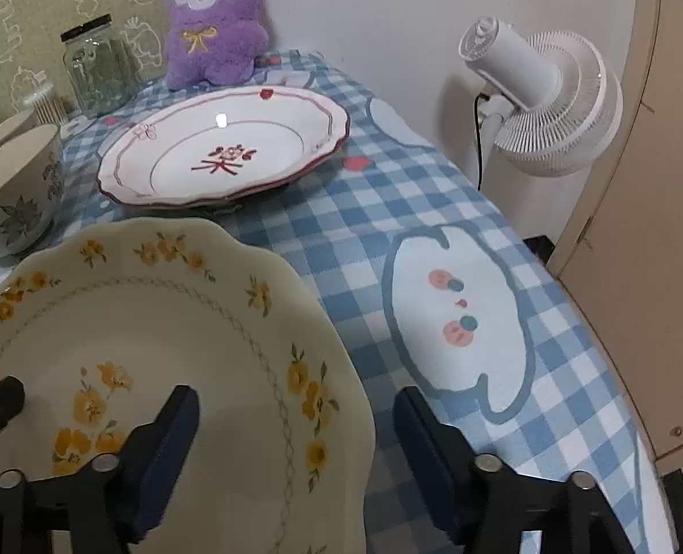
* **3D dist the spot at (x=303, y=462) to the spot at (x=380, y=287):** 9.3 cm
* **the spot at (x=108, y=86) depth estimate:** 33.5 cm
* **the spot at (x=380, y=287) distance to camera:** 16.8 cm
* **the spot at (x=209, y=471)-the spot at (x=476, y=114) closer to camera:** The spot at (x=209, y=471)
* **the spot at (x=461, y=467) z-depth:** 7.4 cm
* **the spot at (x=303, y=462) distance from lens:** 9.6 cm
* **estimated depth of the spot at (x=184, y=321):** 13.6 cm
